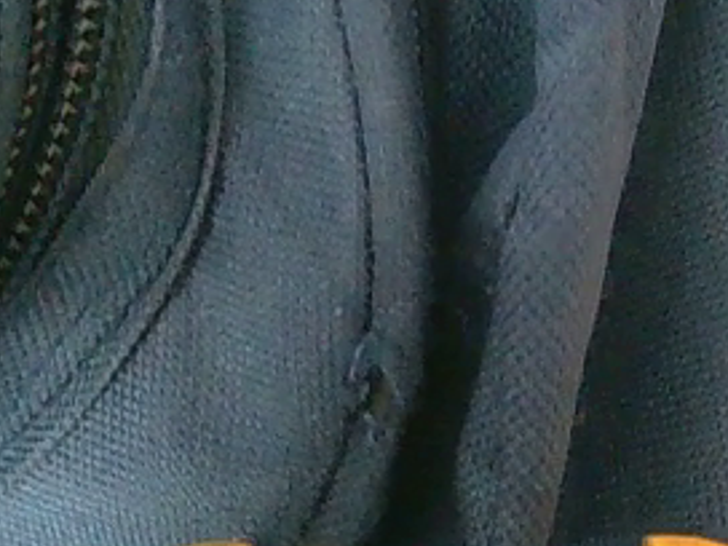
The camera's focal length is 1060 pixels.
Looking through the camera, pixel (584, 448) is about 0.108 m away.
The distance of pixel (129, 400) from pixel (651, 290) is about 0.053 m.
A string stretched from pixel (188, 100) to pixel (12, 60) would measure 0.017 m.
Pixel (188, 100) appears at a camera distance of 0.105 m.
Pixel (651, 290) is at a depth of 0.104 m.
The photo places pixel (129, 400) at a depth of 0.106 m.
